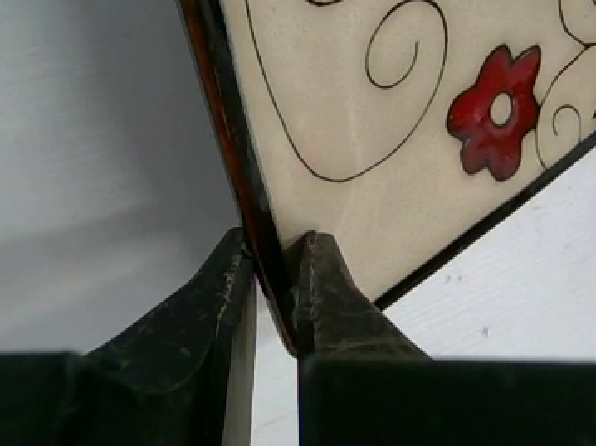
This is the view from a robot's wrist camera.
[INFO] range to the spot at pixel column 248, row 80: 115 mm
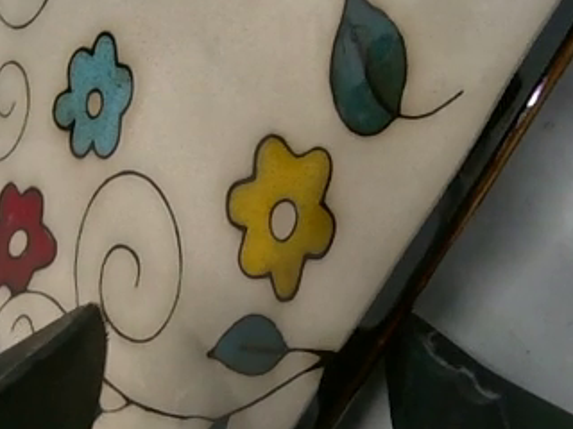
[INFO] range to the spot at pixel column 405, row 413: 126 mm
